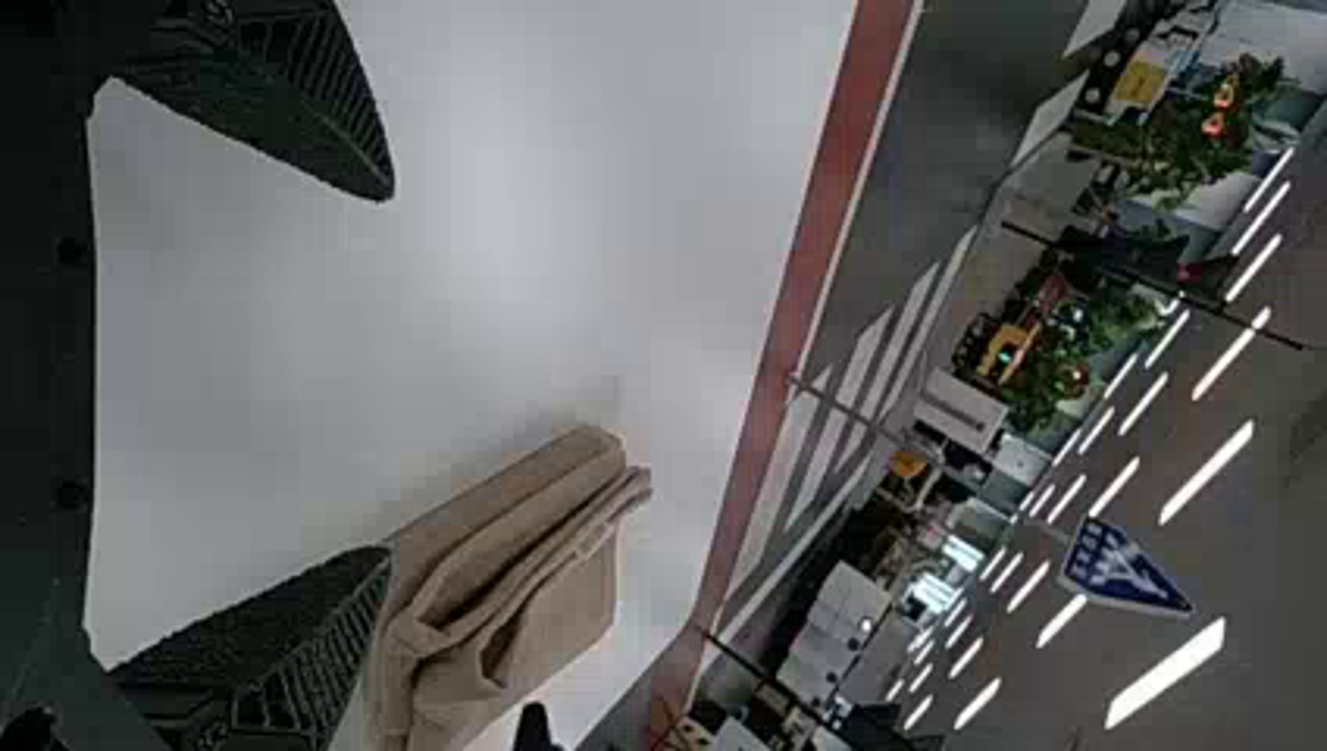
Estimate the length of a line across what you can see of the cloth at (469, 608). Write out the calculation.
Physical span ≈ 19.7 cm
Edges: (367, 689), (646, 471)
Span in pixels = √((646 − 367)² + (689 − 471)²) = 354 px
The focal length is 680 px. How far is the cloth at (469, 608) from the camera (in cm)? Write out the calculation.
Distance = focal length × physical span / span in pixels = 680 × 19.7 / 354 = 37.8 cm
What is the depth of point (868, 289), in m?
3.91
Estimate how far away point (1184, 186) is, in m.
7.43
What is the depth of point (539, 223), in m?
0.30
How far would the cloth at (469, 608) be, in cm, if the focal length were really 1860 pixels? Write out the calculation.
Distance = focal length × physical span / span in pixels = 1860 × 19.7 / 354 = 103.5 cm
